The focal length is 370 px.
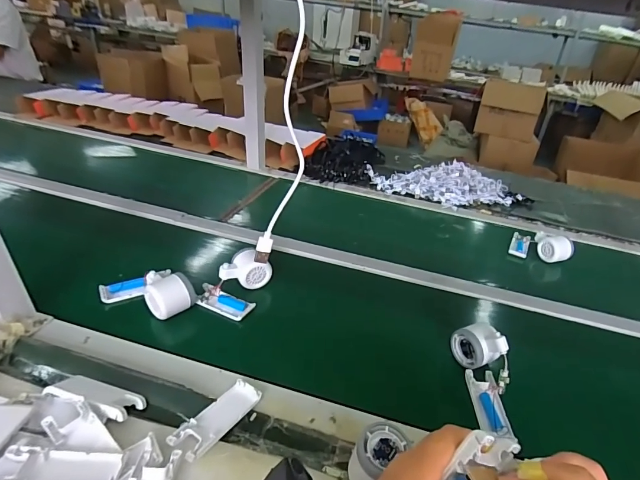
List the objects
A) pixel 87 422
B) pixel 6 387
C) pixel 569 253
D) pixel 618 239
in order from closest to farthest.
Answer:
1. pixel 87 422
2. pixel 6 387
3. pixel 569 253
4. pixel 618 239

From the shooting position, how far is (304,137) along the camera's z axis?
1.20m

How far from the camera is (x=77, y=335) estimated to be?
1.818 ft

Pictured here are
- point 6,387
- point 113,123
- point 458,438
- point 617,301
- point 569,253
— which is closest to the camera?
point 458,438

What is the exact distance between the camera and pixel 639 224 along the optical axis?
1027mm

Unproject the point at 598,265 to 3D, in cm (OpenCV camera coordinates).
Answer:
(84.3, 7.5, 102.8)

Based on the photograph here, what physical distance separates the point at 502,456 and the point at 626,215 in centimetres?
108.7

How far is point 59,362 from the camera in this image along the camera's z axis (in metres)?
0.50

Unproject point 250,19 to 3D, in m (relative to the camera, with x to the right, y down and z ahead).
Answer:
(-0.161, -0.535, 0.921)

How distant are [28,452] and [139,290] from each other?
10.80 inches

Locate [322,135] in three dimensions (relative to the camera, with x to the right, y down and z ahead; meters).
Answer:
(0.015, -0.342, 1.215)

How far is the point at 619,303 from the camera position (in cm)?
101.3

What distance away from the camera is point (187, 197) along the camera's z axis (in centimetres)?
237.3

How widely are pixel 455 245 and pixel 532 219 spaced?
297mm

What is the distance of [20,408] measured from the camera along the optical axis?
43.0 centimetres

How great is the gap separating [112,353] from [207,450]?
223 millimetres

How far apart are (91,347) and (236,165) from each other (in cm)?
69.2

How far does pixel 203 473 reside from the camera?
39.1cm

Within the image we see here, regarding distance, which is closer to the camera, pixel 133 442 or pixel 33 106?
pixel 133 442

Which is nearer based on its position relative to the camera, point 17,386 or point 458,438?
point 458,438

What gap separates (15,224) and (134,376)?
0.41m

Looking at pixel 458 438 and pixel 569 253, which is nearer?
pixel 458 438

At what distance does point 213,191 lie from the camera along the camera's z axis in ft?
7.54
